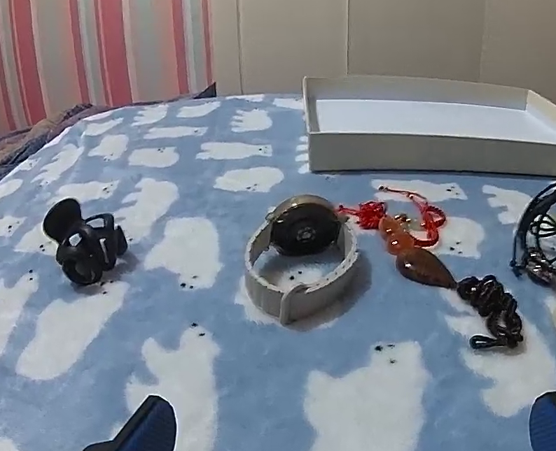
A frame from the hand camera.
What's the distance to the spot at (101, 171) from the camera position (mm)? 410 mm
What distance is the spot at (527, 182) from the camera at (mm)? 349 mm
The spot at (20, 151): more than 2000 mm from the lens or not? no
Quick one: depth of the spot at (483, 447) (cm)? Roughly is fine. 14 cm
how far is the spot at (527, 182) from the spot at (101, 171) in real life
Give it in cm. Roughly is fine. 41 cm
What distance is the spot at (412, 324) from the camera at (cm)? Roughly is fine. 21 cm
